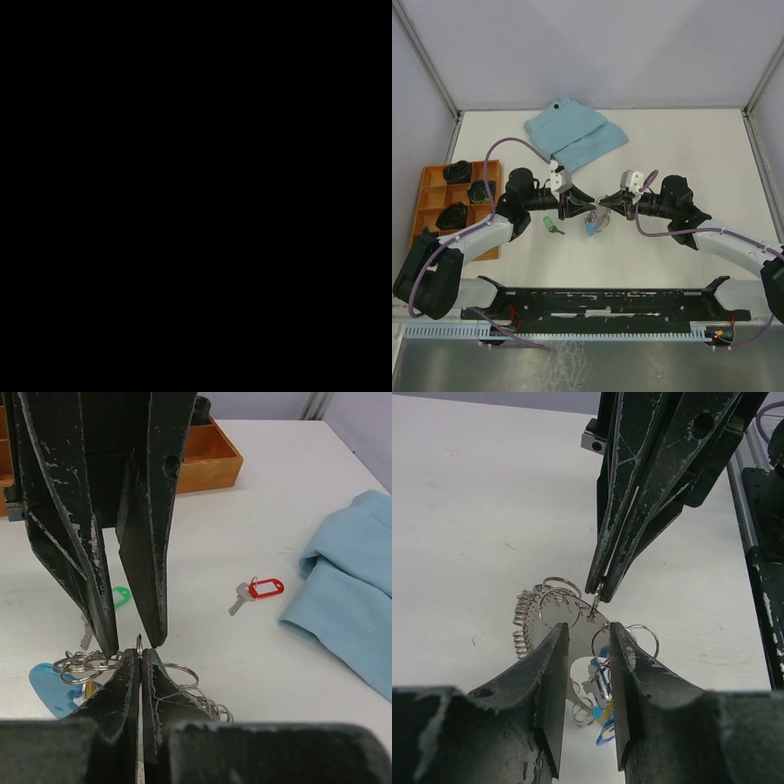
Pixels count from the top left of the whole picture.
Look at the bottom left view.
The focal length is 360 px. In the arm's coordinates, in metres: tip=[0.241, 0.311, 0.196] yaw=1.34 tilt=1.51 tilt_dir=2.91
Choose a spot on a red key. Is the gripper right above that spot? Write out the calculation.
Red key: at (258, 588)
Going straight down, the gripper lands at: (111, 762)
Offset right in the picture ≈ 0.164 m
Offset up in the picture ≈ 0.200 m
Picture right, in the arm's axes = (cos(yaw), sin(yaw)) = (cos(1.34), sin(1.34)) = (0.229, 0.973)
Picture up, in the arm's axes = (-sin(yaw), cos(yaw)) = (-0.973, 0.229)
Move = offset right × picture right + offset up × picture up = 0.164 × (0.229, 0.973) + 0.200 × (-0.973, 0.229) = (-0.157, 0.205) m
Goal = tip + move = (0.241, 0.311) + (-0.157, 0.205) = (0.084, 0.516) m
Length of the move = √((-0.157)² + 0.205²) = 0.258 m
Lined up (within 0.02 m)? 0.258 ≥ 0.02, so no
